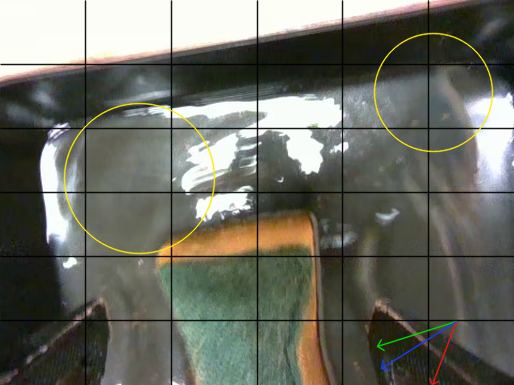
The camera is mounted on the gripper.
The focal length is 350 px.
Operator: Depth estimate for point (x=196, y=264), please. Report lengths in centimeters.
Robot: 13.1
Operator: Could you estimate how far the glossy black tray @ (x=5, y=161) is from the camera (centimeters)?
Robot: 11.8
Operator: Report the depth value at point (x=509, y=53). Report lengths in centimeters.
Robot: 11.3
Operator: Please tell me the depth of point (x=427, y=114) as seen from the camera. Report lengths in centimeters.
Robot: 12.6
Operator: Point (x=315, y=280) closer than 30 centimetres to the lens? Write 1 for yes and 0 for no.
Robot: 1
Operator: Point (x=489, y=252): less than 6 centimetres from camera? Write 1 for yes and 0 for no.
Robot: 0
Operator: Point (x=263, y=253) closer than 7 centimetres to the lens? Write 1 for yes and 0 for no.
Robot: 0
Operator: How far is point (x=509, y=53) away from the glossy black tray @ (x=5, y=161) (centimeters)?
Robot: 17.2
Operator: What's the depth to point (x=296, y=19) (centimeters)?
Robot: 13.0
